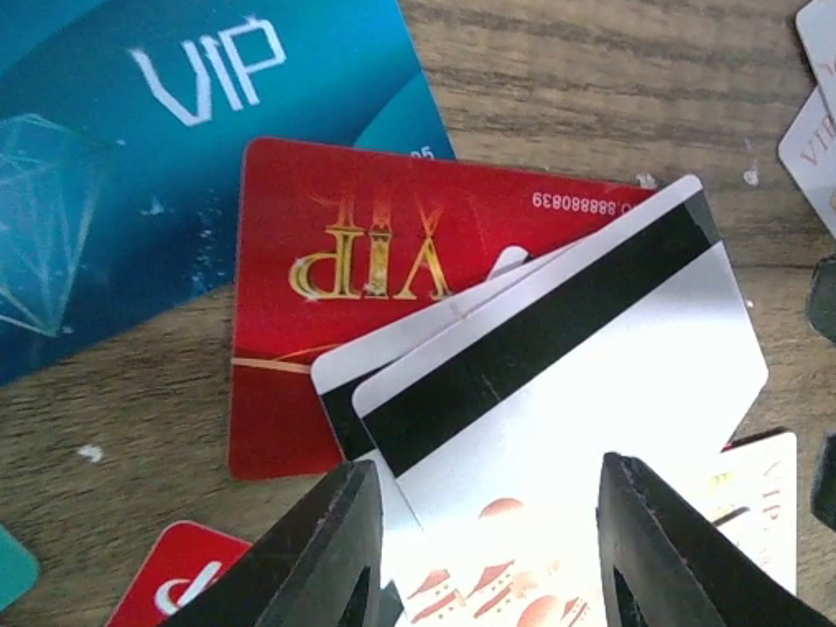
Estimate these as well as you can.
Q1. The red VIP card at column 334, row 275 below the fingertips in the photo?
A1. No.

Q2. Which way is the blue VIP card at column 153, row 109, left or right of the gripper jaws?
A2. Left, no doubt.

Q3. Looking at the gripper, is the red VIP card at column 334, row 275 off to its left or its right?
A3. Left, no doubt.

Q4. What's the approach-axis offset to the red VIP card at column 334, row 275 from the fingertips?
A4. 0.9 inches in the pointing direction.

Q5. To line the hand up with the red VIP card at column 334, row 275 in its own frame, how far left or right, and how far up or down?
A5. Go 1.0 inches left and 1.0 inches up.

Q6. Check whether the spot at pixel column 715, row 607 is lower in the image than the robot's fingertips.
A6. Yes.

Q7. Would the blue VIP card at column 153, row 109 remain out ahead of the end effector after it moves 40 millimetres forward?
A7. No

